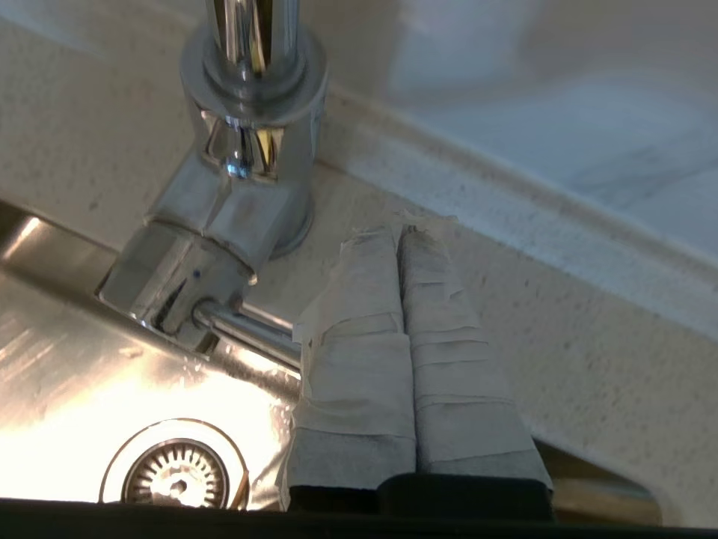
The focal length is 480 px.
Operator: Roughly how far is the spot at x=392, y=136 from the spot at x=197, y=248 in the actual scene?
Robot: Straight line: 115 millimetres.
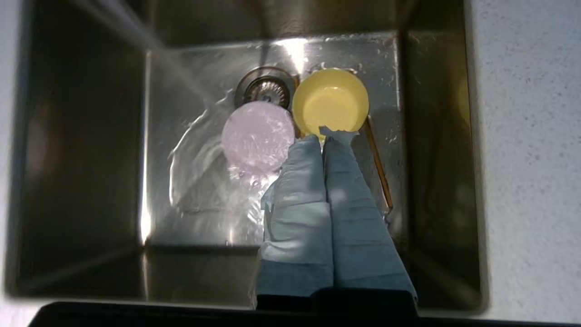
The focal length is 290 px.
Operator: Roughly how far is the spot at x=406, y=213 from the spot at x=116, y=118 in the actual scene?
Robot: Straight line: 513 millimetres.
